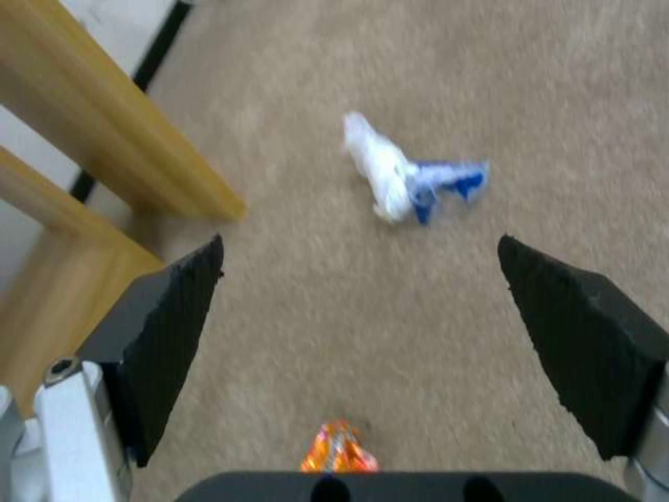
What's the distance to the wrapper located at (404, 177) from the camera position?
37.5 cm
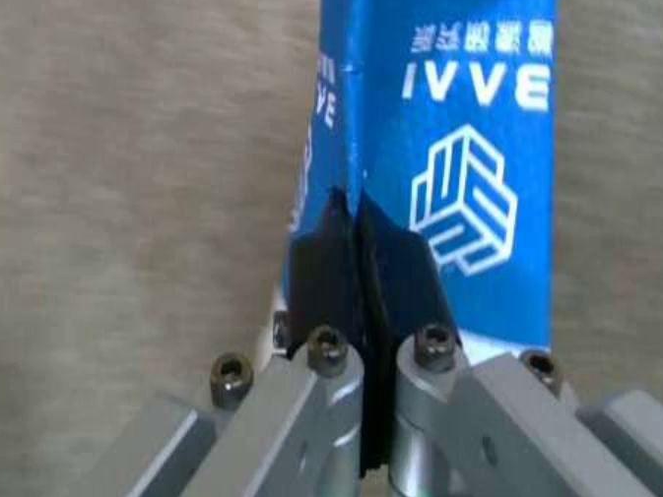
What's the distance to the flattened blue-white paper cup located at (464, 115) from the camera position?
13.4 cm
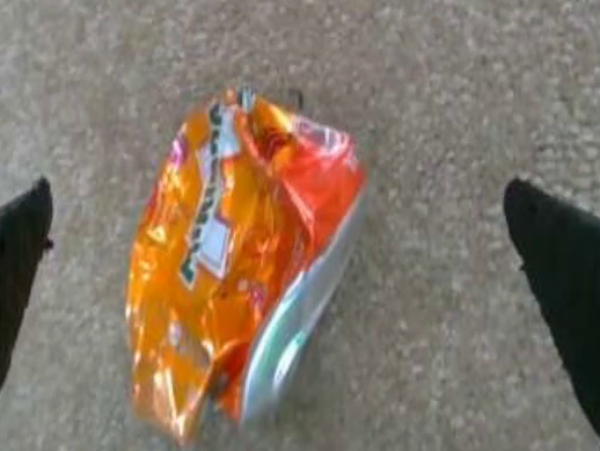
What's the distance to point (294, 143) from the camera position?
14.3 cm
